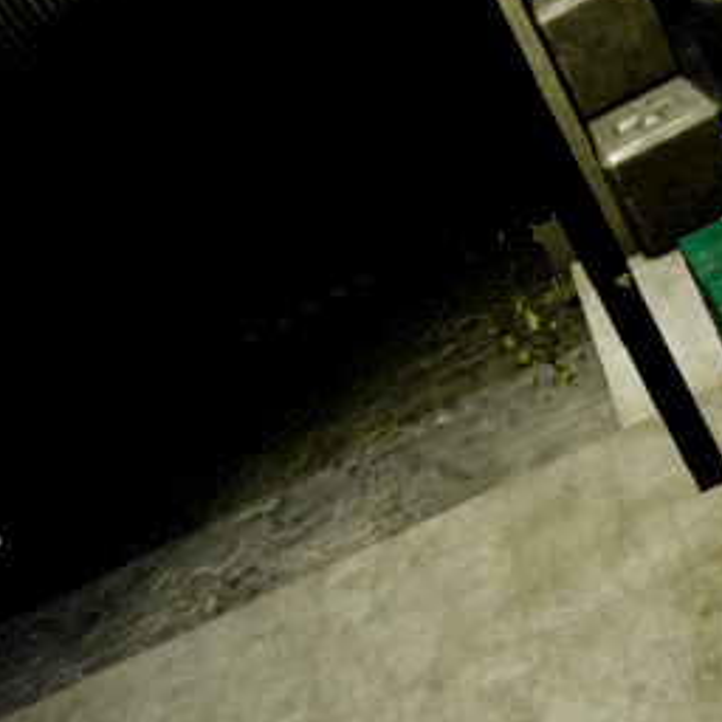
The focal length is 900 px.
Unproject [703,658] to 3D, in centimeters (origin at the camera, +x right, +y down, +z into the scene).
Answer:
(145, 125, 361)

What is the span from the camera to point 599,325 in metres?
6.70

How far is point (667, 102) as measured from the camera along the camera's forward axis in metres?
6.79

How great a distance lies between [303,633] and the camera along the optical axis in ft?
17.7

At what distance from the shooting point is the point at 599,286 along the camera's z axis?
3.85 meters

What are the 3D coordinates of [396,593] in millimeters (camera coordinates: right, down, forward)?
(242, 1308, 5169)

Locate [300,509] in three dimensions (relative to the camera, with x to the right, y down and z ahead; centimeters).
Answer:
(-43, 124, 789)

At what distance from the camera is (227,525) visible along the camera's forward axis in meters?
8.43

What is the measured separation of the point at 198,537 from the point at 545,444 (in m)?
3.58

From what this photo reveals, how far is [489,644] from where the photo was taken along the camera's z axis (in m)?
4.42

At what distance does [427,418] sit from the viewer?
7.97 m

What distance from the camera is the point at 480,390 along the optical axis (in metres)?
7.84

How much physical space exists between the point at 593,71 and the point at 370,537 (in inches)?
165

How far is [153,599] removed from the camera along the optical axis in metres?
8.03

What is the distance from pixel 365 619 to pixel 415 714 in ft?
2.85

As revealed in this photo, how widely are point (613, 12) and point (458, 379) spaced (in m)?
3.45

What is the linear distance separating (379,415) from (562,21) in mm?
3874
